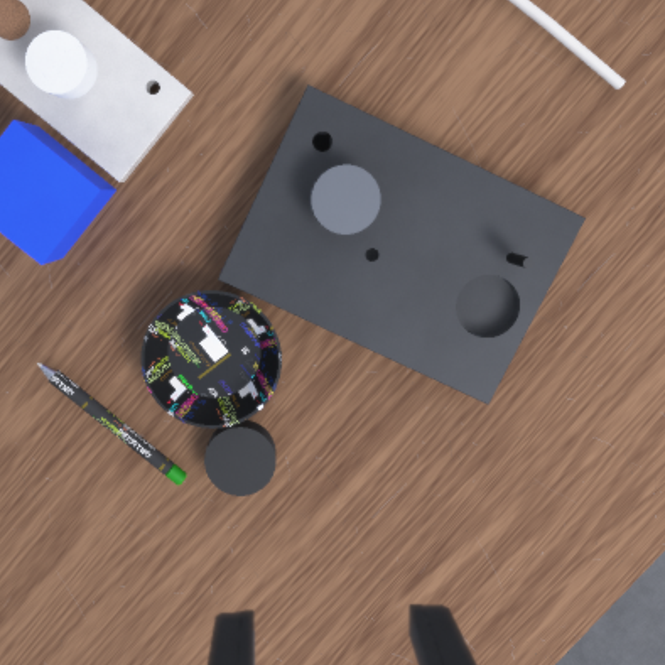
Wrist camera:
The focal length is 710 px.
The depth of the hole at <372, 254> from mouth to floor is 0.3 inches.
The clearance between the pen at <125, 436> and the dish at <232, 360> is 1.3 inches.
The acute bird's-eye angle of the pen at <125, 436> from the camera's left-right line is 41°.
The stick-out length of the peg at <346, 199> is 0.7 inches.
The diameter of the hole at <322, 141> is 0.4 inches.
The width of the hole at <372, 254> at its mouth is 0.3 inches.
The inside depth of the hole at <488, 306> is 0.4 inches.
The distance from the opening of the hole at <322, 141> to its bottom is 0.7 inches.
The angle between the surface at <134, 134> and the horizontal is 0°.
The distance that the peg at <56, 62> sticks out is 0.9 inches.
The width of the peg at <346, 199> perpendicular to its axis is 1.5 inches.
